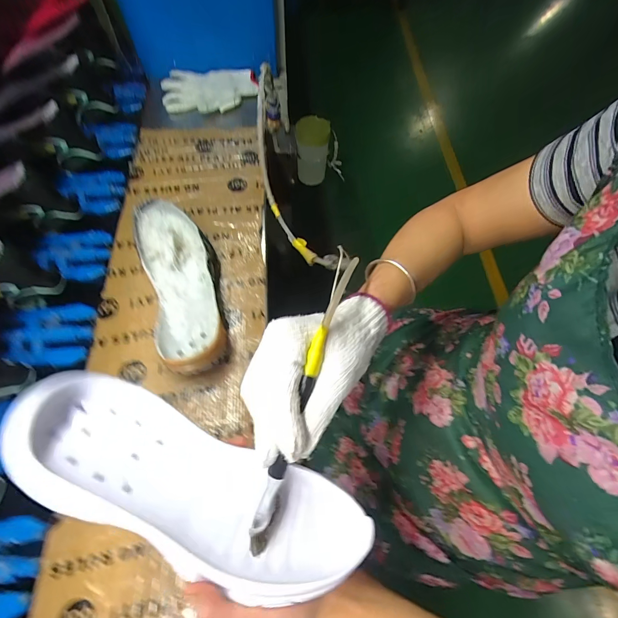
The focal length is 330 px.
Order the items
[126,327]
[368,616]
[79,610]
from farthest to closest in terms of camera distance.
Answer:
[126,327] > [79,610] > [368,616]

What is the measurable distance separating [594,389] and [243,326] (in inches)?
14.79

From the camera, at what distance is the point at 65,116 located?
576 mm

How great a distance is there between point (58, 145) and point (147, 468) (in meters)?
0.612

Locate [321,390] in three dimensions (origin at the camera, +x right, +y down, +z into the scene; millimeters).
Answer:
(9, 61, 247)

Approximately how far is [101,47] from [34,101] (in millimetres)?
186

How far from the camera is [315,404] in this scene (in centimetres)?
24.6

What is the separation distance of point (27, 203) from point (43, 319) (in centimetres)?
17.7

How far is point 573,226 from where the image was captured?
0.231 m

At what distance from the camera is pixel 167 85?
2.258 feet

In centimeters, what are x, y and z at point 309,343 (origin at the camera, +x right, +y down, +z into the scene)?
(0.1, 2.6, 24.8)

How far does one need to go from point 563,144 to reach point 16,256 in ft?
2.073

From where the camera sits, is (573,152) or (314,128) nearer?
(573,152)

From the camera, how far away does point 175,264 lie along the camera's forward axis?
1.512 feet

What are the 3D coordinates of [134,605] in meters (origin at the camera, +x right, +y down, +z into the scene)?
(-0.174, 0.295, 0.331)

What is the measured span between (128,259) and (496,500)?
21.88 inches

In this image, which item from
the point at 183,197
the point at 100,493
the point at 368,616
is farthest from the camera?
the point at 183,197

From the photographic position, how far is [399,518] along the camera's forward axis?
16.74 inches

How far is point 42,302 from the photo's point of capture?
54.2 centimetres

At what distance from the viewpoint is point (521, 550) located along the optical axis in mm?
338

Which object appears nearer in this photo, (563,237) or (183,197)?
(563,237)

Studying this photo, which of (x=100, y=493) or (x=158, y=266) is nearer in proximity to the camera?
(x=100, y=493)

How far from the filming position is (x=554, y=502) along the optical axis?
215 millimetres
